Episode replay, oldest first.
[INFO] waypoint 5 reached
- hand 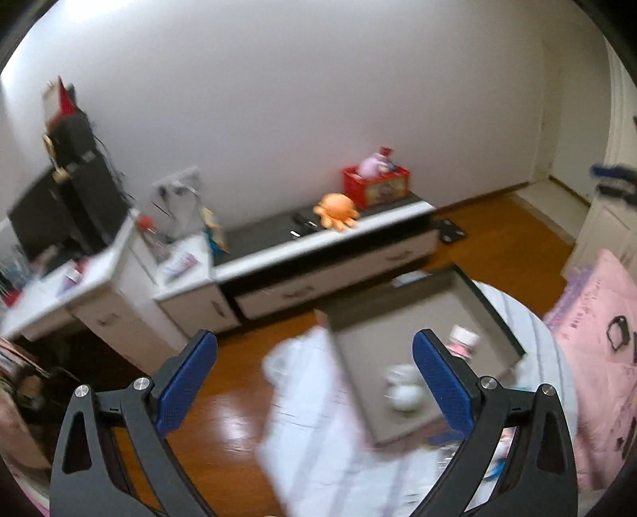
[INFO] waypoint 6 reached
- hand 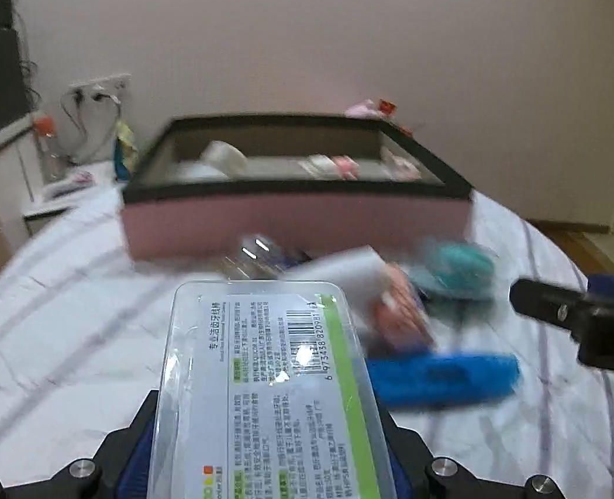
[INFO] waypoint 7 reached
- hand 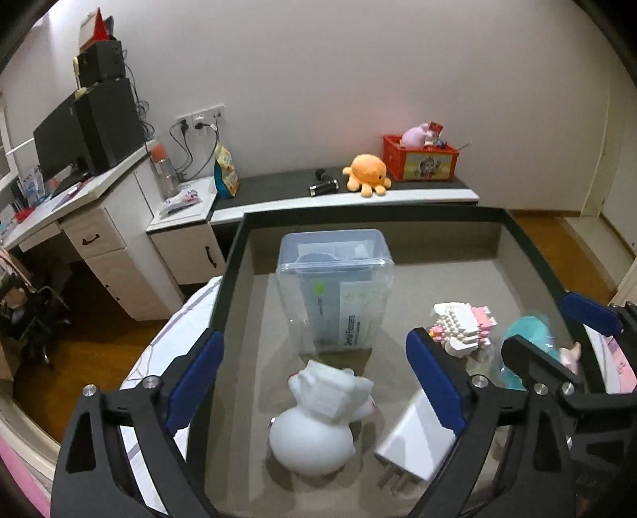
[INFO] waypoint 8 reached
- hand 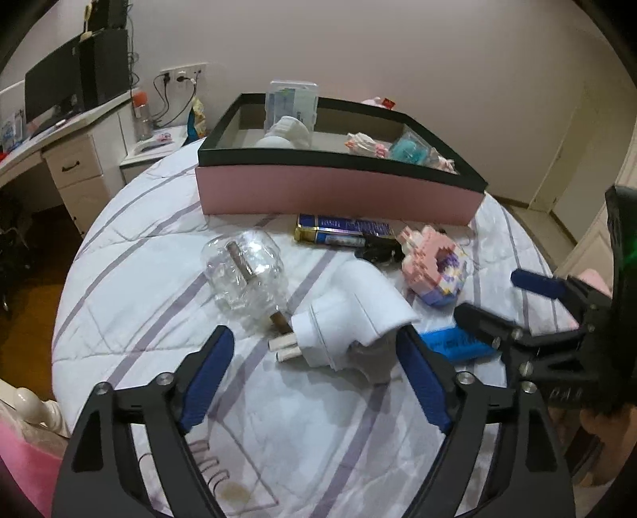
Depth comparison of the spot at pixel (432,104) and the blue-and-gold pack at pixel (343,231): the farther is the spot at pixel (432,104).
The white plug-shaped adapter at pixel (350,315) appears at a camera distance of 10.9 cm.
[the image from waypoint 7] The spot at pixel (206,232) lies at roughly 89.6 cm from the camera.
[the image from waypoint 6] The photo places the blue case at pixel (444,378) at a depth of 16.8 cm.
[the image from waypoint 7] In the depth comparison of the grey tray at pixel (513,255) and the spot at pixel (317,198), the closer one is the grey tray at pixel (513,255).
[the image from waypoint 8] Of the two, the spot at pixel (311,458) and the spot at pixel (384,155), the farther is the spot at pixel (384,155).
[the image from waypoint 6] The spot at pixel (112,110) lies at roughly 116.6 cm from the camera.
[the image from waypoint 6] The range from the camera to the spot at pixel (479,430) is 15.1 cm.
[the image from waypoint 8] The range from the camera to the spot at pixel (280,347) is 11.9 cm.
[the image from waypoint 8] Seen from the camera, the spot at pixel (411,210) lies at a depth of 22.3 cm.
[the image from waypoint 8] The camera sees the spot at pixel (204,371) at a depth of 7.8 cm.
